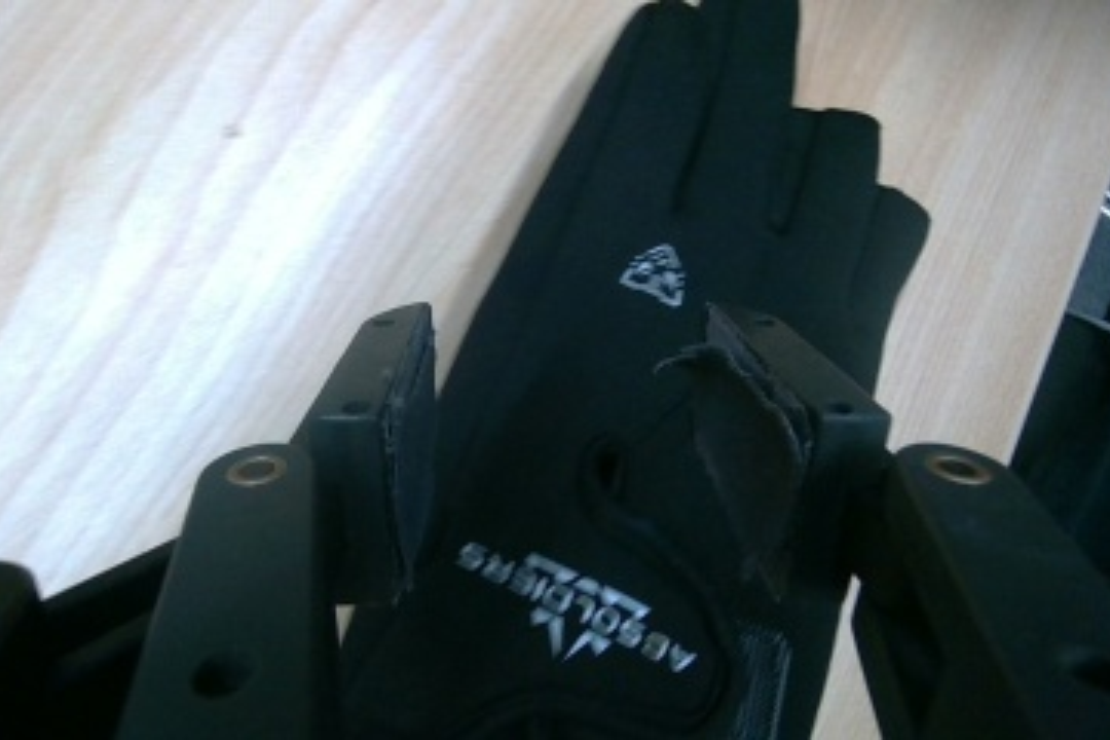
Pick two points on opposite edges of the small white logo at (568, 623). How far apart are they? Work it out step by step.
Real size ≈ 1.8 cm
Endpoints: (554, 654), (590, 578)
Size in pixels = sqrt((590 - 554)^2 + (654 - 578)^2) = 84 px
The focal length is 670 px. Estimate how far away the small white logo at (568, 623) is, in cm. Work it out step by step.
Distance from the camera = focal length * real size / size in pixels = 670 * 1.8 / 84 = 14.4 cm
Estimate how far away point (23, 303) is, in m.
0.165
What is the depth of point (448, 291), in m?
0.180
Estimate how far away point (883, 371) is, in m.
0.191
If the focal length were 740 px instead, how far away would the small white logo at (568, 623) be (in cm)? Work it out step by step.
Distance from the camera = focal length * real size / size in pixels = 740 * 1.8 / 84 = 15.9 cm
